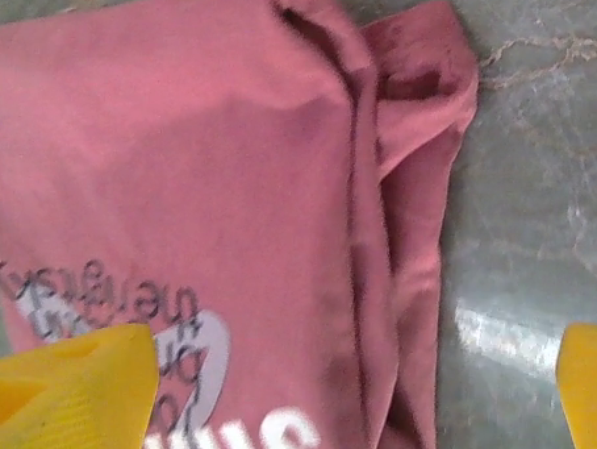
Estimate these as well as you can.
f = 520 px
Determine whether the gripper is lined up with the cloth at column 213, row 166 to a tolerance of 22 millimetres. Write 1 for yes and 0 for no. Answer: 0
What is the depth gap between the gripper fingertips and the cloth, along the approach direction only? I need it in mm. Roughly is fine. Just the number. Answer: 79
